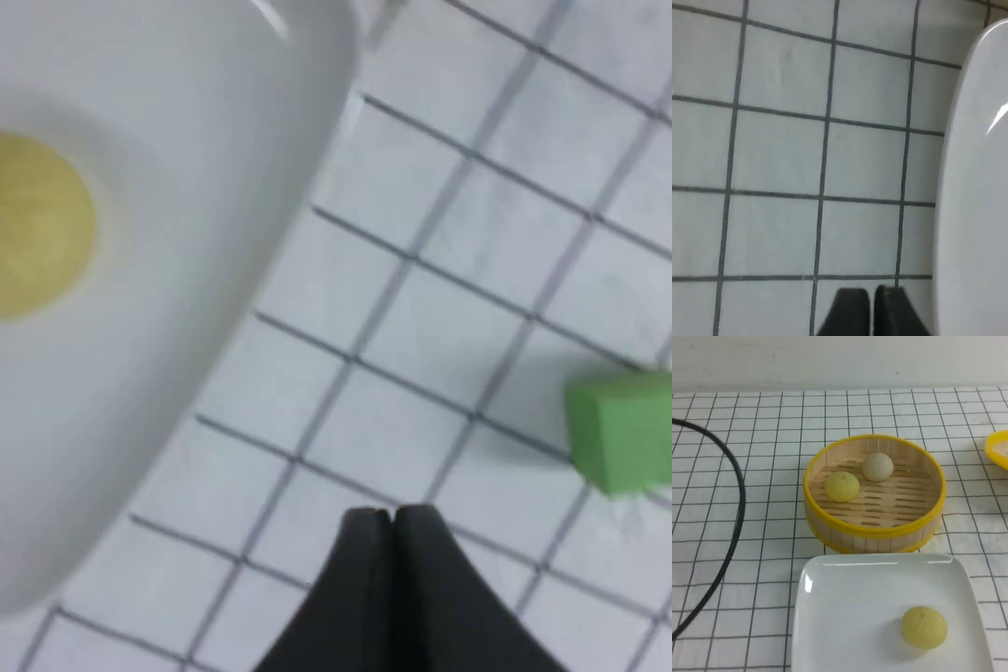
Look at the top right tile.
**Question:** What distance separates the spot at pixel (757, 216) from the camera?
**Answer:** Depth: 27.6 centimetres.

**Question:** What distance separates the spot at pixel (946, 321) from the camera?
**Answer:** Depth: 31.0 centimetres.

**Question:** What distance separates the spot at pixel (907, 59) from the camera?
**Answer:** Depth: 31.3 centimetres.

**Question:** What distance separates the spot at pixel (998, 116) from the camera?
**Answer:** Depth: 33.0 centimetres.

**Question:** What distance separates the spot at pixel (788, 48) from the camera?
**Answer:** Depth: 28.5 centimetres.

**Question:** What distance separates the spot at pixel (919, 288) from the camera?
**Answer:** Depth: 31.3 centimetres.

